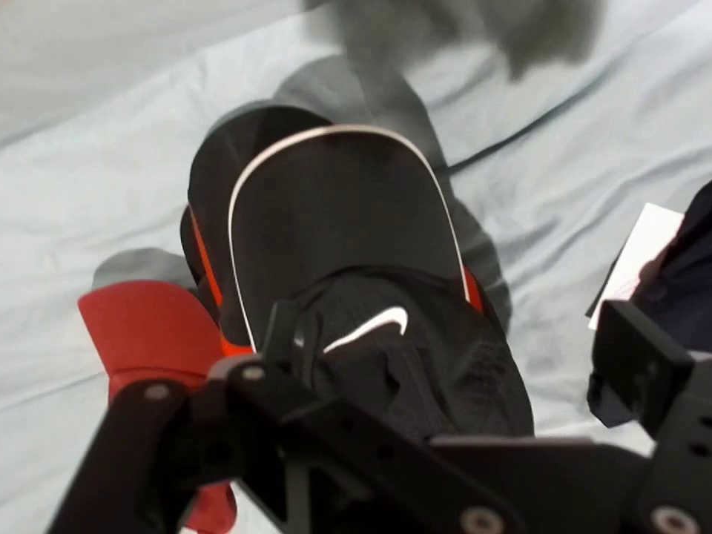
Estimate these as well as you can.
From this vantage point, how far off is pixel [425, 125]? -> roughly 369 millimeters
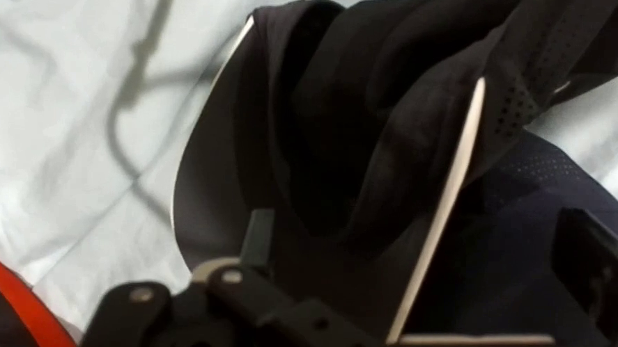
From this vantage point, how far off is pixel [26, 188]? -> roughly 282 millimeters
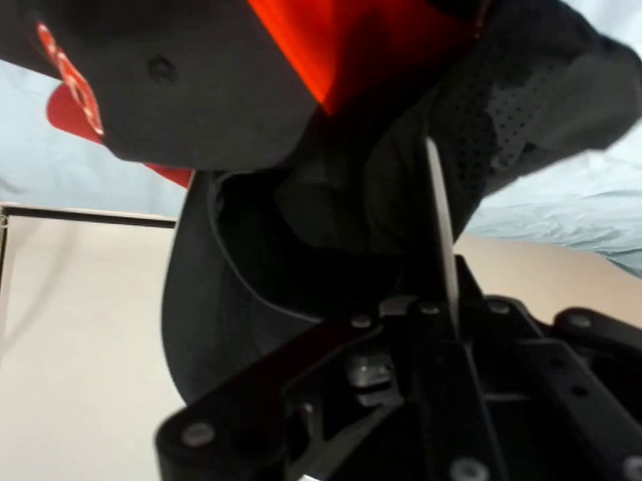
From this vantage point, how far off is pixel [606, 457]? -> roughly 69 millimeters
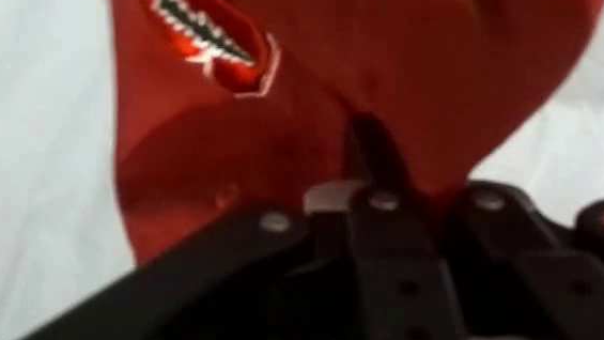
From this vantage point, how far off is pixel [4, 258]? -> roughly 687 millimeters
